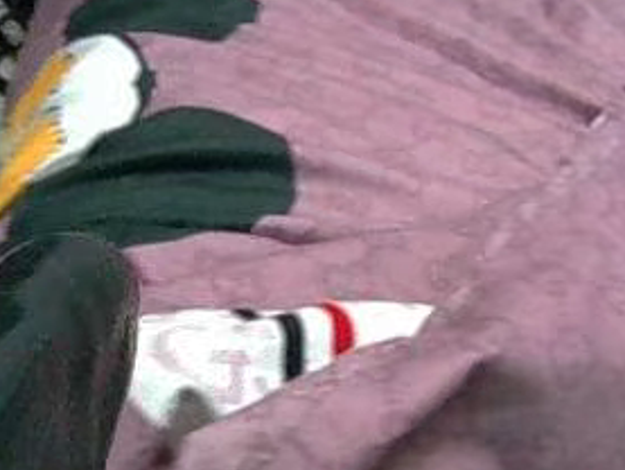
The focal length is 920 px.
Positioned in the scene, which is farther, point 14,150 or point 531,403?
point 14,150

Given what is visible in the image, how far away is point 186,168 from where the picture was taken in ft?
1.047

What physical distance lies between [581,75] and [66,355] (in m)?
0.413

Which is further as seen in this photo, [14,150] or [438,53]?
[438,53]

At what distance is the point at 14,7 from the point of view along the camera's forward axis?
1.146 meters

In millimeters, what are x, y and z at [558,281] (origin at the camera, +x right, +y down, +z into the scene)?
(61, 12, 223)

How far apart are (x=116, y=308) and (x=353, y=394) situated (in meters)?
0.089

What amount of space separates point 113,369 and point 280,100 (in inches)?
10.82

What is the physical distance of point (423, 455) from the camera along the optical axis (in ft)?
0.615

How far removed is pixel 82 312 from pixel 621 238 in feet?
0.667

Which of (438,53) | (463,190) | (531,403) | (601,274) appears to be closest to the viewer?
(531,403)

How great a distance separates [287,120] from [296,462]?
7.91 inches

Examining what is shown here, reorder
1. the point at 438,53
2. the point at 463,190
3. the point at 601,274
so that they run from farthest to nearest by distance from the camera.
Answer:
1. the point at 438,53
2. the point at 463,190
3. the point at 601,274

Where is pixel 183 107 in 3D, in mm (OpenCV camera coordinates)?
(-48, -48, 347)

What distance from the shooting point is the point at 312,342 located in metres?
0.209

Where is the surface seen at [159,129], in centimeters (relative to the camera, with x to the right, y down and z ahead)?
(-5.4, -3.8, 33.2)

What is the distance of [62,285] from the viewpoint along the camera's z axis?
0.284 ft

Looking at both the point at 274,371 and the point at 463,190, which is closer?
the point at 274,371

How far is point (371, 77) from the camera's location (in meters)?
0.399

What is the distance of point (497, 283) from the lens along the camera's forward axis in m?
0.218

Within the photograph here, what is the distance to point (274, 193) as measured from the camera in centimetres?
31.1

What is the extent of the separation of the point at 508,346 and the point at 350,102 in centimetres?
20.0

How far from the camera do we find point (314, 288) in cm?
25.3
